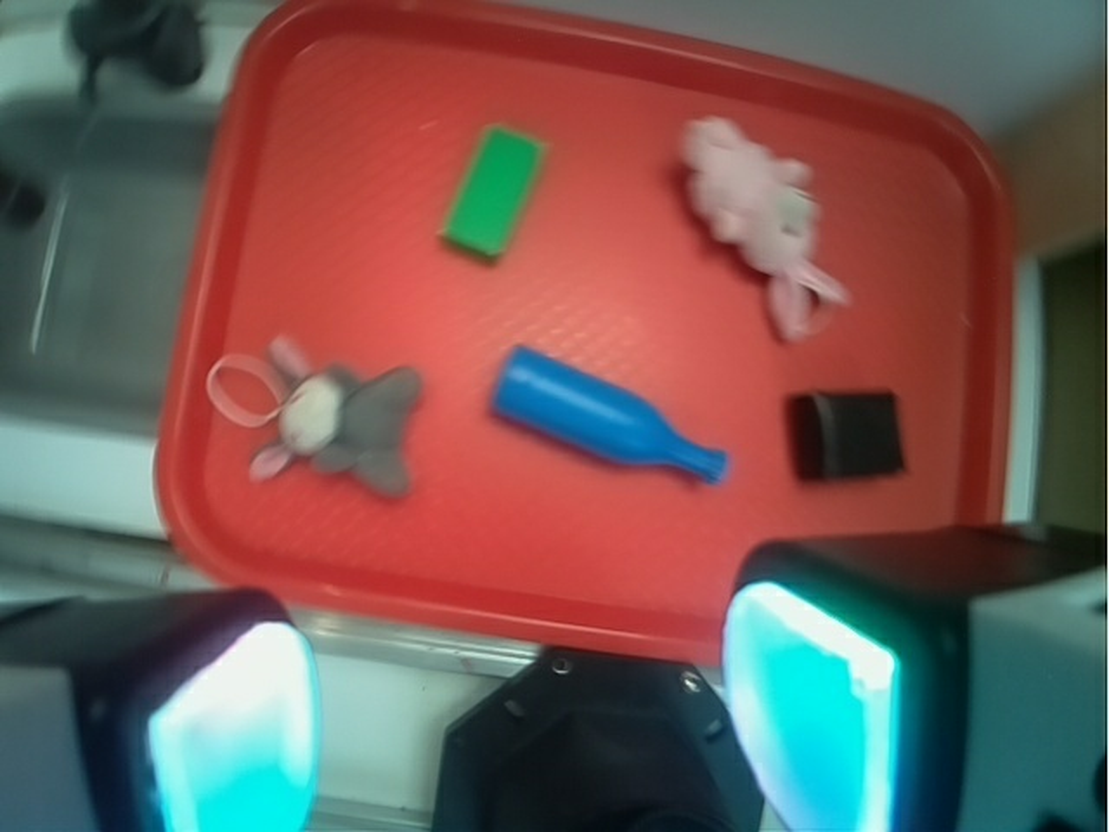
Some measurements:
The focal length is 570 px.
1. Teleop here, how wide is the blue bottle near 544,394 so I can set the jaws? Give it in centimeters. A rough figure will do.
about 3 centimeters
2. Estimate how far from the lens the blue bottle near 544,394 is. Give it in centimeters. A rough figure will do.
about 24 centimeters
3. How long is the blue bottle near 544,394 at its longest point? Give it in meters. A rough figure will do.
about 0.11 meters
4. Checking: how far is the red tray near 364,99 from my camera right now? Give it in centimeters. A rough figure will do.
about 27 centimeters
